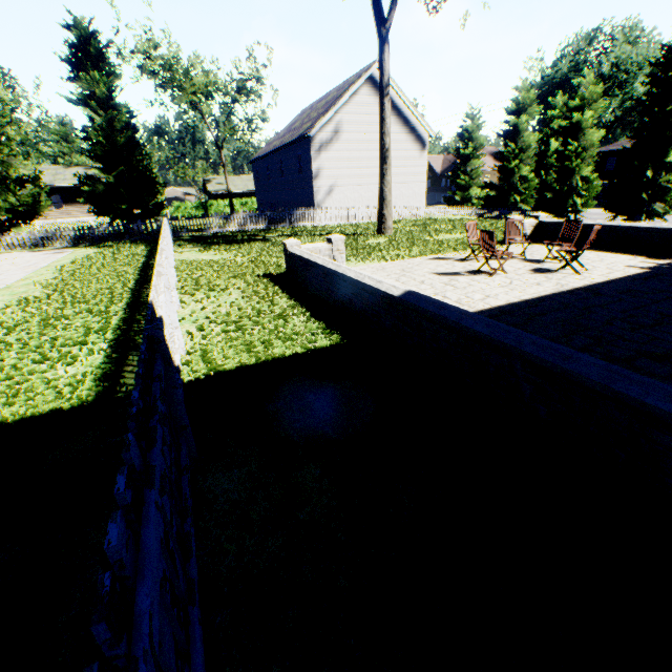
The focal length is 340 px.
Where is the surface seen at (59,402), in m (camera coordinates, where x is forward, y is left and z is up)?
(4.11, 3.38, -0.82)

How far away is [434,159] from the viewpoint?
79062 mm

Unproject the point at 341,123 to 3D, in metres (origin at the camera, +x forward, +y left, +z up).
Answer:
(24.00, -0.41, 15.19)

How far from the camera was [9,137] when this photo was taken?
5200 cm

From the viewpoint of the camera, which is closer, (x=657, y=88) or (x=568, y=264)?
(x=568, y=264)

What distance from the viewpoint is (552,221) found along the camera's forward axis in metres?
12.4

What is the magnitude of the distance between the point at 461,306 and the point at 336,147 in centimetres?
2225

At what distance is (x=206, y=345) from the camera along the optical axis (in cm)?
545

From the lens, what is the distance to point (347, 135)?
24453mm

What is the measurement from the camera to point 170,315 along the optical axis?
16.4 feet

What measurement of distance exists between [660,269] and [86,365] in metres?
12.5

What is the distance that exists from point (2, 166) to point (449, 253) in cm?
2498

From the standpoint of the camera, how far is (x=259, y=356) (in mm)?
4973

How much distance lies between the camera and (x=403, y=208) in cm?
2639

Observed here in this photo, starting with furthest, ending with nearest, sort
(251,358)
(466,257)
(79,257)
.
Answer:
1. (79,257)
2. (466,257)
3. (251,358)

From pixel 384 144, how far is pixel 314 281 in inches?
453

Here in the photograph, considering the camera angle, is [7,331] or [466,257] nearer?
[7,331]

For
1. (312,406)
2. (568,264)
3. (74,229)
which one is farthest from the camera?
(74,229)

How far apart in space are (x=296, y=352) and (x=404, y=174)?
26804mm

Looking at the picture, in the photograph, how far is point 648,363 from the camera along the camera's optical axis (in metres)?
4.24

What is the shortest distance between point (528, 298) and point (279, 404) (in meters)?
5.63

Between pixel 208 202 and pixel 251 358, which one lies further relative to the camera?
pixel 208 202

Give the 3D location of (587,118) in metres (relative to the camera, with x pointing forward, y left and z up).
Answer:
(24.75, -18.52, 16.05)
